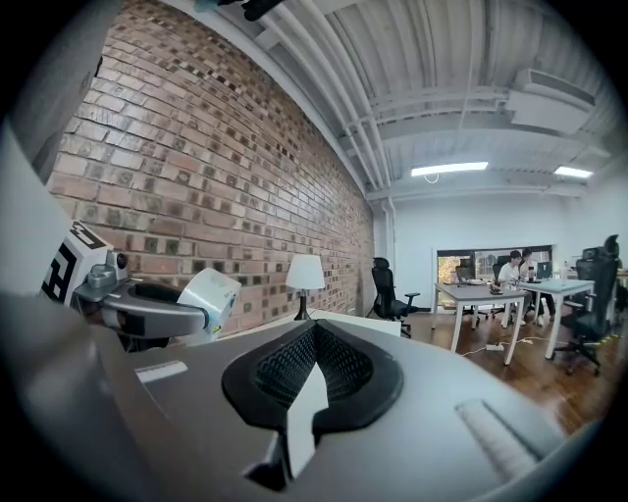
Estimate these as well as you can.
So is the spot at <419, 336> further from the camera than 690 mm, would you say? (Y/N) Y
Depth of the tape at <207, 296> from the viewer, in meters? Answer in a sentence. The tape at <207, 296> lies at roughly 0.139 m from the camera.
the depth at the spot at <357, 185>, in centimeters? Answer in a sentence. The spot at <357, 185> is at a depth of 238.8 cm.
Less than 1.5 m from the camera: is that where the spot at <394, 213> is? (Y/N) N
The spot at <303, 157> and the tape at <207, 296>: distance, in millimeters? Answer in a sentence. In the real scene, the spot at <303, 157> and the tape at <207, 296> are separated by 1155 mm, point to point.
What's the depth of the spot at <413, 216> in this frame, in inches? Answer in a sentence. The estimated depth of the spot at <413, 216> from the camera is 116.1 in.
